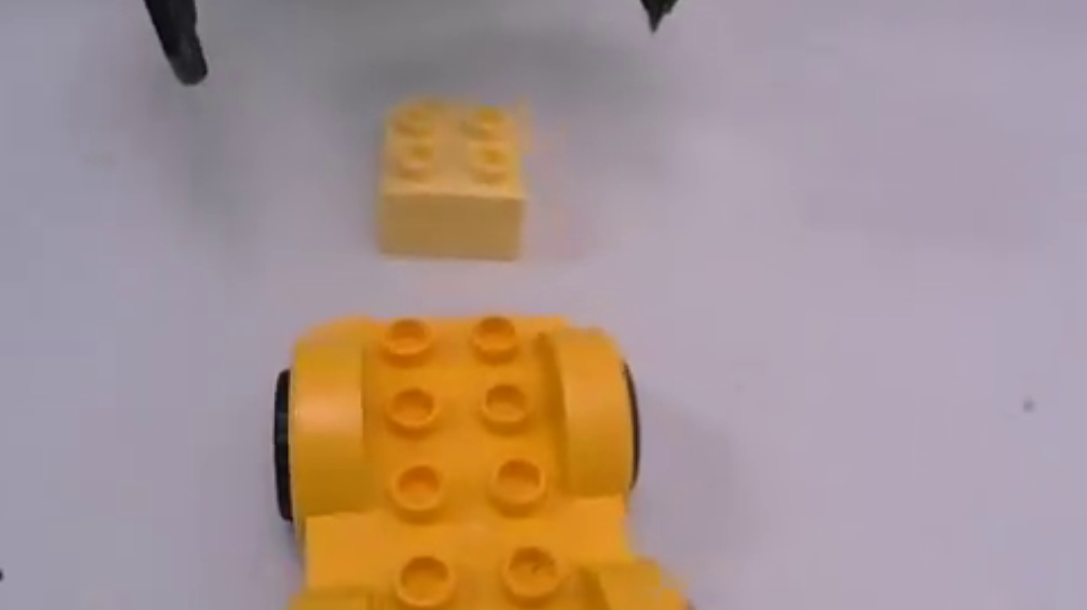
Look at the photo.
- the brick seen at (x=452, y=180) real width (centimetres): 3.3
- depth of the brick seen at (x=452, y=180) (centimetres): 20.0
